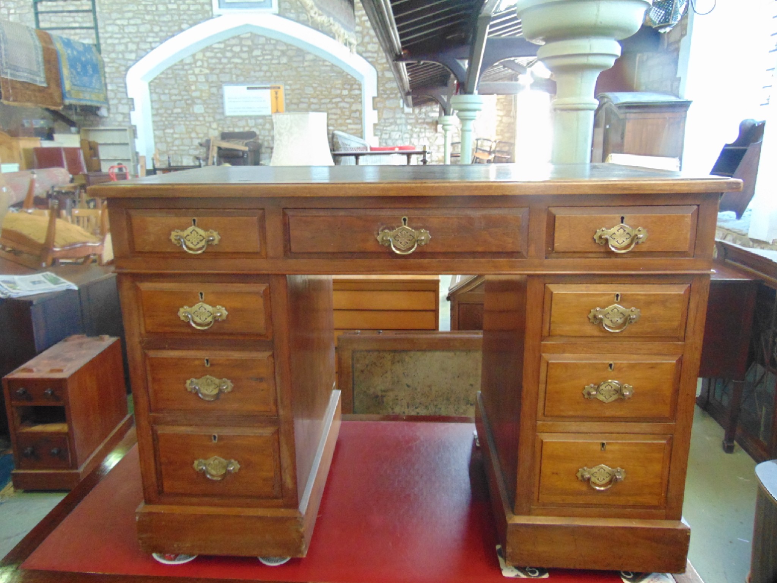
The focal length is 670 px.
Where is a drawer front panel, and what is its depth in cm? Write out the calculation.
Pixel: (430, 220)
Opposite edges: (288, 232), (526, 232)
Span in the image = 526 - 288 = 238 px
True span ≈ 44.0 cm
Depth = focal length × true span / span in the image = 670 × 44.0 / 238 = 123.9 cm
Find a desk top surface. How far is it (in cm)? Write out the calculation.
Pixel: (406, 180)
Opposite edges: (88, 189), (736, 180)
Span in the image = √((736 - 88)² + (189 - 180)²) = 648 px
True span ≈ 119.0 cm
Depth = focal length × true span / span in the image = 670 × 119.0 / 648 = 123.0 cm
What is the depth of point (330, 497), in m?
1.530
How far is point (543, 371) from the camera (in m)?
1.282
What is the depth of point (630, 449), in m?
1.296
